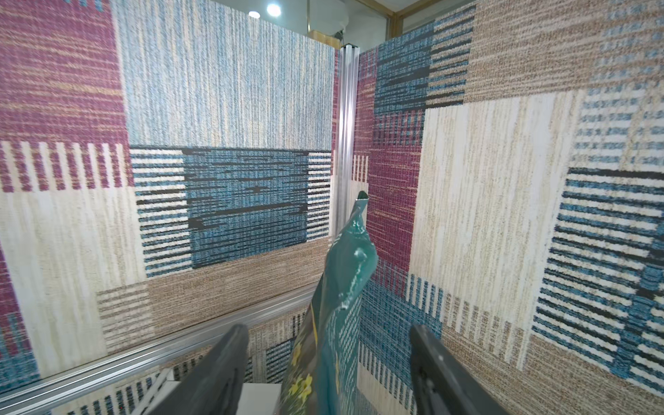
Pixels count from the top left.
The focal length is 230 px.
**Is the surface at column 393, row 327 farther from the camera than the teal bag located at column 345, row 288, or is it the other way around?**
the surface at column 393, row 327

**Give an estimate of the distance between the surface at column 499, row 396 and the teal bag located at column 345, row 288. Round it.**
about 44 cm

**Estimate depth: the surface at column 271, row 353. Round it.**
about 62 cm

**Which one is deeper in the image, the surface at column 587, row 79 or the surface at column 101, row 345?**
the surface at column 101, row 345

